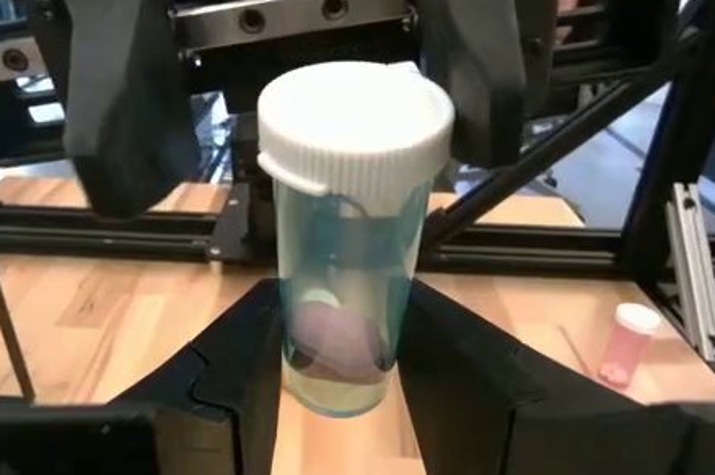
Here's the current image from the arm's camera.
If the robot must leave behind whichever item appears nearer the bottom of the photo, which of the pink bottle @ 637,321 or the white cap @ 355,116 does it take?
the white cap

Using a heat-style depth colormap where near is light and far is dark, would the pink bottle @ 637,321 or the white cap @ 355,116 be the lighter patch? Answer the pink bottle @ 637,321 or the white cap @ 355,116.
the white cap

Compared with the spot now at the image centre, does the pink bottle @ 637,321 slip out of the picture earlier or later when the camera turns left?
earlier

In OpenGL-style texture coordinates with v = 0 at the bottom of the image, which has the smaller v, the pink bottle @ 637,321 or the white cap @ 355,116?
the pink bottle

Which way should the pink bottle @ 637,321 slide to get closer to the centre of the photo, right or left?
left

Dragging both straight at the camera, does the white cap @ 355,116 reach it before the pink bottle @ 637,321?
yes

